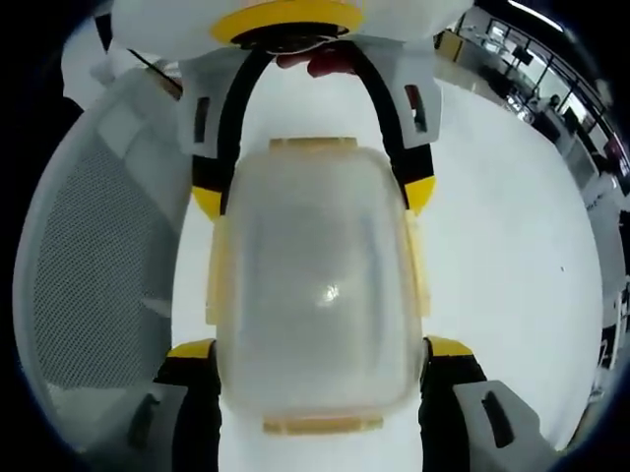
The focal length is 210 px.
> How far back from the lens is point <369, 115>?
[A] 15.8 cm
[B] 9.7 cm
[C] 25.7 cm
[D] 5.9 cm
[C] 25.7 cm
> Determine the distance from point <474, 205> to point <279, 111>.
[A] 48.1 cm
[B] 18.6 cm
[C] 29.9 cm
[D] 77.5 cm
[C] 29.9 cm
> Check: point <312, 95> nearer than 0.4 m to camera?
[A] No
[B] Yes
[B] Yes
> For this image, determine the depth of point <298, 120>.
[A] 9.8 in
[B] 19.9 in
[A] 9.8 in
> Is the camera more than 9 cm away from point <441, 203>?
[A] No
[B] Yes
[B] Yes
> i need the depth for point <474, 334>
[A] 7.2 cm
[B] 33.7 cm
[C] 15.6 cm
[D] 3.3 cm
[C] 15.6 cm
